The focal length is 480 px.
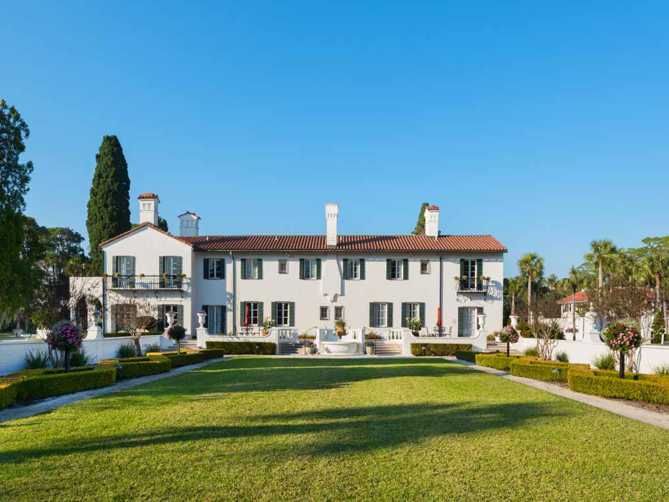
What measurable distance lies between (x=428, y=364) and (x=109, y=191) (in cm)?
3038

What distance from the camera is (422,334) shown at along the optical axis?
30.5 m

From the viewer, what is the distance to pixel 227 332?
31.7m

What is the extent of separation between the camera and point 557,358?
19274 millimetres

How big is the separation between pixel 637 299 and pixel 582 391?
1800 cm

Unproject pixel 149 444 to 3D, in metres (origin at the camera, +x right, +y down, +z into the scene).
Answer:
(-2.69, 2.82, 7.01)

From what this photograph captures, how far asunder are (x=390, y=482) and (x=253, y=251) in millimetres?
27029

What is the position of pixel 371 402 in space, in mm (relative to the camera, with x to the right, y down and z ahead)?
(818, 3307, 10549)

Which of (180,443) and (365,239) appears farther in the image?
(365,239)

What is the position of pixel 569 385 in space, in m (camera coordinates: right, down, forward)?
(6.71, 3.84, 13.78)

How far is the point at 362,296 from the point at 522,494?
86.9 feet

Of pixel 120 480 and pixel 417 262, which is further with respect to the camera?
pixel 417 262

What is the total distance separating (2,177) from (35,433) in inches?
805

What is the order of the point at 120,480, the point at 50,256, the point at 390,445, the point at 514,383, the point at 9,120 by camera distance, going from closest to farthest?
the point at 120,480 < the point at 390,445 < the point at 514,383 < the point at 9,120 < the point at 50,256

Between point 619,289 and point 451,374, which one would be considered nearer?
point 451,374

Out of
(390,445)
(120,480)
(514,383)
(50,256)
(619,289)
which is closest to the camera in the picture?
(120,480)

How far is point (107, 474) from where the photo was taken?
567cm

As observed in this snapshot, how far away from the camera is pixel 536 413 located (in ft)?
31.7

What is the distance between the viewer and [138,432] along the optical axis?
7.70 metres

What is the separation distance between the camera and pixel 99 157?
1545 inches

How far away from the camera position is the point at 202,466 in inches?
235

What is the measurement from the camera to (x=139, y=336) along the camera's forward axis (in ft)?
71.1

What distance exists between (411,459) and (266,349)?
20.6 meters
